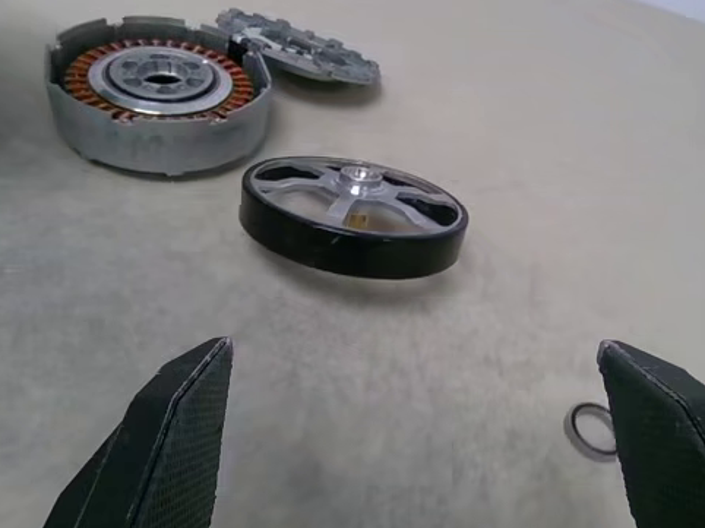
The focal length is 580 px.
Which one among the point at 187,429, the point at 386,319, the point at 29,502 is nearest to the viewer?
the point at 187,429

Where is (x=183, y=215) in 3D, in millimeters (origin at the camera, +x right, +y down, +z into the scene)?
(-62, -18, 212)

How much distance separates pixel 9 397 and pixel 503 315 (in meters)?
0.152

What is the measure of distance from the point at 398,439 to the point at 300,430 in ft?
0.088

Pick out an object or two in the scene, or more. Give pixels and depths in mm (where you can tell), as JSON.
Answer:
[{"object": "spoked rotor", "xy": [354, 214], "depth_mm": 189}, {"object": "lid", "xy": [297, 47]}, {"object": "small metal washer", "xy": [591, 430]}]

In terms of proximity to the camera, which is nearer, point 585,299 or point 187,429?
point 187,429

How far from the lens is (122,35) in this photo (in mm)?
259

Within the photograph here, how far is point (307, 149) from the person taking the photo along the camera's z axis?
267mm

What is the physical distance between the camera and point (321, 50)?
31.5 centimetres

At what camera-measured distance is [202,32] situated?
26.8cm

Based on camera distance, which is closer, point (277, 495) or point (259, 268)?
point (277, 495)

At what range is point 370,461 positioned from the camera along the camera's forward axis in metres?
0.150

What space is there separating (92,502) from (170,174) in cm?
17.4

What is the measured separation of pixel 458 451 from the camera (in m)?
0.157

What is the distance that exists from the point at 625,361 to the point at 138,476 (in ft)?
0.249

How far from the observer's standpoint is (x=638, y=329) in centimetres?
20.8

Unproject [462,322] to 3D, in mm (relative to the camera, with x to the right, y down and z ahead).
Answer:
(37, 20, 196)

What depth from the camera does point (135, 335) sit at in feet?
0.543
